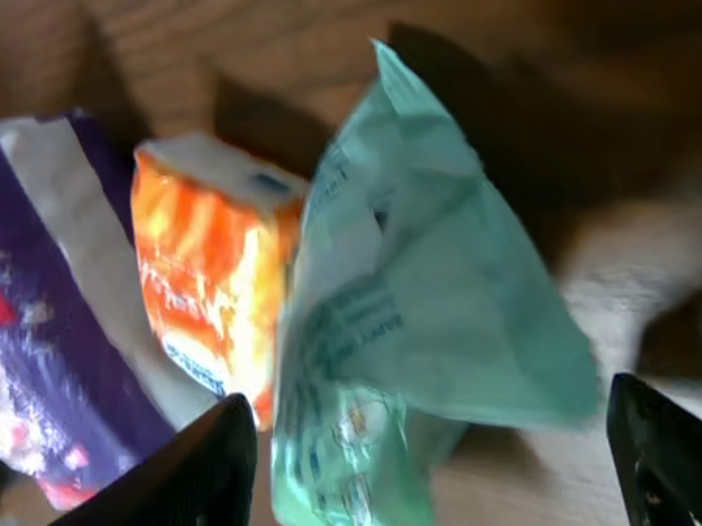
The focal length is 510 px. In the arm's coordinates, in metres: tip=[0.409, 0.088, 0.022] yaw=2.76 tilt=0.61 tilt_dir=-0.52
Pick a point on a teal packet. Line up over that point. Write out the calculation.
Teal packet: at (421, 308)
Spot straight below the gripper: (423, 421)
Gap right in the picture ≈ 0.001 m
Gap up in the picture ≈ 0.024 m
Picture right, in the arm's axes = (cos(yaw), sin(yaw)) = (cos(2.76), sin(2.76)) = (-0.928, 0.372)
Picture up, in the arm's axes = (-sin(yaw), cos(yaw)) = (-0.372, -0.928)
Move = gap right * picture right + gap up * picture up = 0.001 * (-0.928, 0.372) + 0.024 * (-0.372, -0.928) = (-0.010, -0.022) m
New position = tip + move = (0.409, 0.088) + (-0.010, -0.022) = (0.399, 0.066) m
Length of the move = sqrt((-0.010)^2 + (-0.022)^2) = 0.024 m
Already lined up (within 0.02 m)? 0.024 >= 0.02, so no
